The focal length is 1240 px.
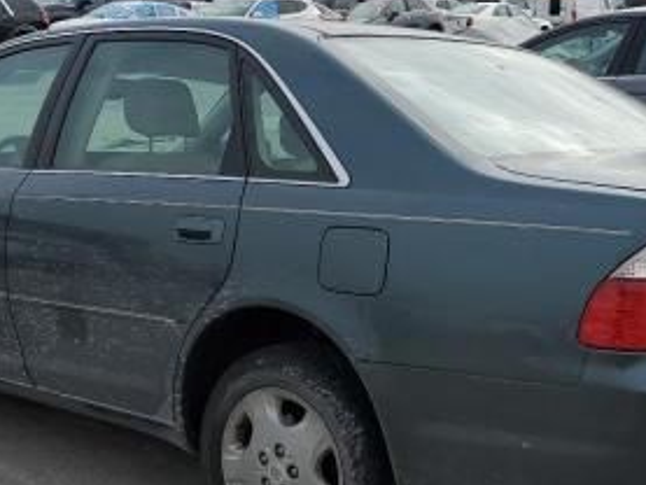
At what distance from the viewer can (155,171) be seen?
3.84 m

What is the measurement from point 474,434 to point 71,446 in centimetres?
215

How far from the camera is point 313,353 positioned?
3.37m

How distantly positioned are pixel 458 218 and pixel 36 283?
5.42 ft

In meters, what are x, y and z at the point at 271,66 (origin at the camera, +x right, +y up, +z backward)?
(-0.15, 0.51, -3.65)

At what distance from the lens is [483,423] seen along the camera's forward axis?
2.97m

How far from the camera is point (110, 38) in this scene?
4202 mm

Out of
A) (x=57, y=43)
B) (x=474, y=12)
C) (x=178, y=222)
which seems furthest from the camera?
(x=474, y=12)

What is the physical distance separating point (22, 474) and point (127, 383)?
2.66 ft

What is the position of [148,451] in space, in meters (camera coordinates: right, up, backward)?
(-0.66, -0.79, -4.62)

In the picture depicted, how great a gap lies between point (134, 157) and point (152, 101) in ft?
0.64

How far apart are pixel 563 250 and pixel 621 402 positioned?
0.37 metres

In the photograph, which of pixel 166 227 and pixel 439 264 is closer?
pixel 439 264

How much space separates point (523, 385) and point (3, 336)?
207 cm

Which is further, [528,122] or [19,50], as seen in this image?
[19,50]

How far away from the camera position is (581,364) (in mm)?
2827

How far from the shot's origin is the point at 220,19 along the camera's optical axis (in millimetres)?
4001

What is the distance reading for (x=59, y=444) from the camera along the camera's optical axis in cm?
469

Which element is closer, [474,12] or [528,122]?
[528,122]

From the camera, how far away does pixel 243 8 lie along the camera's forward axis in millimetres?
27753

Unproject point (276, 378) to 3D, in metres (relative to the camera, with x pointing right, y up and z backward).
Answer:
(-0.13, -0.38, -3.38)

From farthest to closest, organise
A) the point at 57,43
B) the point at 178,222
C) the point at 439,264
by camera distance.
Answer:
1. the point at 57,43
2. the point at 178,222
3. the point at 439,264

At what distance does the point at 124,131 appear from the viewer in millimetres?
4042
